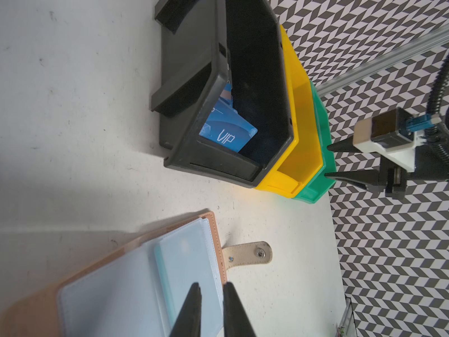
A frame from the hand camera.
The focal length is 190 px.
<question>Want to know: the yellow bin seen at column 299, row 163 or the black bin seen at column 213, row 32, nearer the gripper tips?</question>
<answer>The black bin</answer>
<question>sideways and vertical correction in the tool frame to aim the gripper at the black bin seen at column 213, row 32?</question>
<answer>Right: 0.6 cm, then up: 11.2 cm</answer>
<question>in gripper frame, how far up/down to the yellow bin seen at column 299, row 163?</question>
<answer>Down: 2.5 cm</answer>
